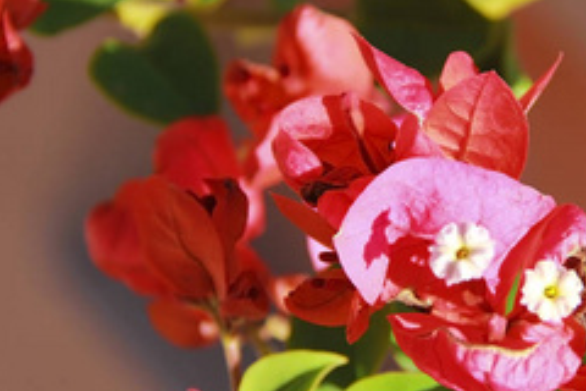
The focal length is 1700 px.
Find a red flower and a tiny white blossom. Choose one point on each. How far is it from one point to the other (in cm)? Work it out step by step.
Red flower: pixel (472, 274), depth ≈ 32.7 cm
Tiny white blossom: pixel (550, 292), depth ≈ 33.1 cm
Gap across the image ≈ 1.6 cm
Depth gap = 33.1 − 32.7 = 0.4 cm
Straight-line distance = √(gap across the image² + depth gap²) = √(1.6² + 0.4²) = 1.6 cm
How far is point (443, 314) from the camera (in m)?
0.34
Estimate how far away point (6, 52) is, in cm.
40.0
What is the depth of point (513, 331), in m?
0.34
